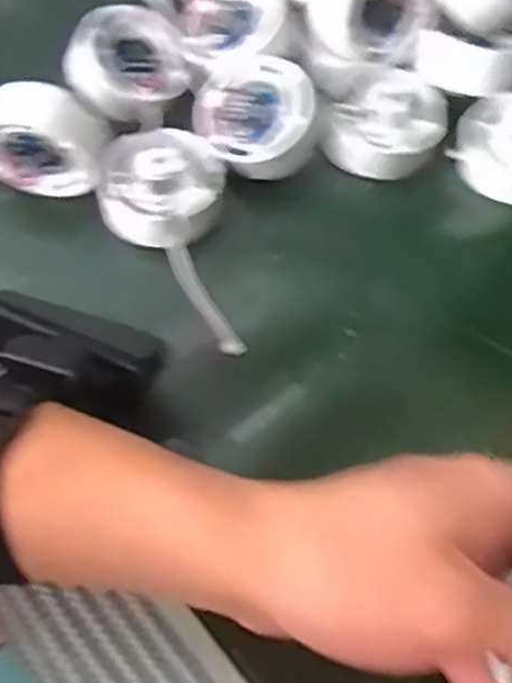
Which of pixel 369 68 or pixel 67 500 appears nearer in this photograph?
pixel 67 500

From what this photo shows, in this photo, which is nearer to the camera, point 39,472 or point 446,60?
point 39,472

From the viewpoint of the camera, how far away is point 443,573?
0.236 meters

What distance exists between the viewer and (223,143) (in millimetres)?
392

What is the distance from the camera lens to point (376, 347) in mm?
364

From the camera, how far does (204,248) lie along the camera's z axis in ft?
1.293

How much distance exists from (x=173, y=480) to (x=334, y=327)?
0.420 feet

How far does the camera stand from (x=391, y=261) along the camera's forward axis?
14.98 inches

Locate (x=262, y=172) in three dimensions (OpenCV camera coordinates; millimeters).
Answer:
(3, -82, 393)

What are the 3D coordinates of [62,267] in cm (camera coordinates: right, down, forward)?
(-9.3, -3.6, 39.1)

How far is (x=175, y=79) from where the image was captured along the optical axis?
1.340 feet

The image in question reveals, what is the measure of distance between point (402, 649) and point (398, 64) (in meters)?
0.284

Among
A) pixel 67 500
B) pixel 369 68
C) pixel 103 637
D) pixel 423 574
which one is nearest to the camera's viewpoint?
pixel 423 574

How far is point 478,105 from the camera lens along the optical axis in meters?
0.403

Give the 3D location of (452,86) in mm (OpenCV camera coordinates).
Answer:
(100, -130, 410)

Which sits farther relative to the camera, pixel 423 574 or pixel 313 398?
pixel 313 398

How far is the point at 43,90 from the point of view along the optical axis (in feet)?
1.206

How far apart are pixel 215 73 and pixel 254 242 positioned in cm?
8.7

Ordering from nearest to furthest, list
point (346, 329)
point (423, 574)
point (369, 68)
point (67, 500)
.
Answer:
point (423, 574)
point (67, 500)
point (346, 329)
point (369, 68)

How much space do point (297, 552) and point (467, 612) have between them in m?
0.050

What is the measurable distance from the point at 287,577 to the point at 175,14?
0.305m

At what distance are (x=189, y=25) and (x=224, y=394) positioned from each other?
7.96 inches

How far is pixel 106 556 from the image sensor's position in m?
0.263
